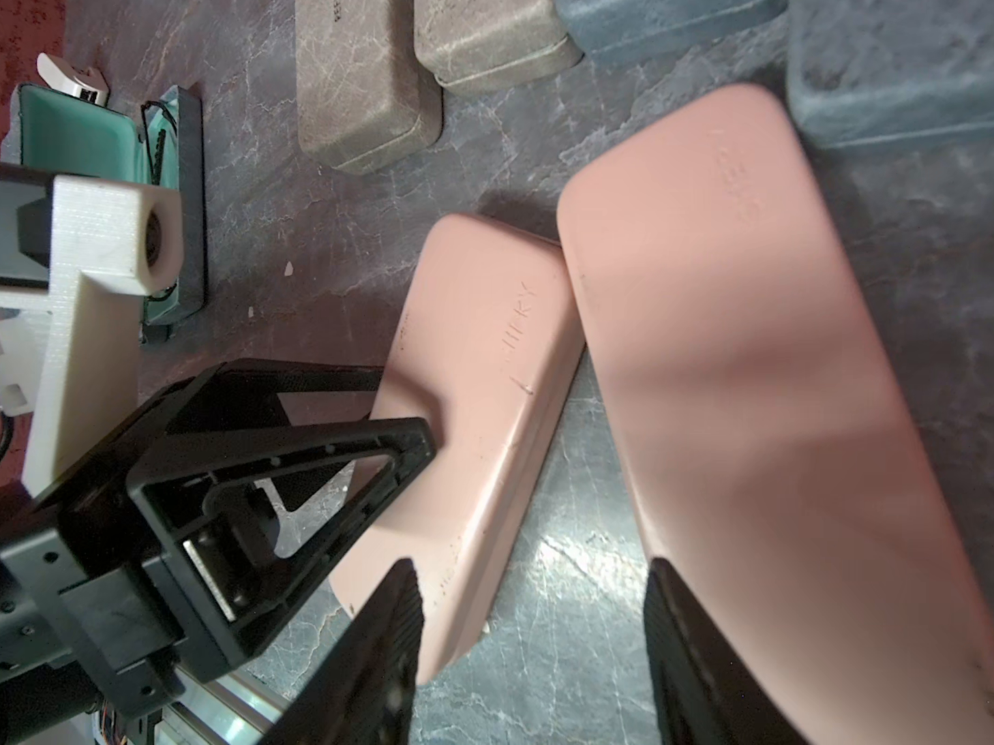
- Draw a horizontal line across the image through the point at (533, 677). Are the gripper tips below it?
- no
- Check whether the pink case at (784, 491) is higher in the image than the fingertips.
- yes
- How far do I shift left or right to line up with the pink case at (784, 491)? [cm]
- right: 6.0cm
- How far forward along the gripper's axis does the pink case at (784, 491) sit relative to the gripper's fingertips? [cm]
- 1.9cm
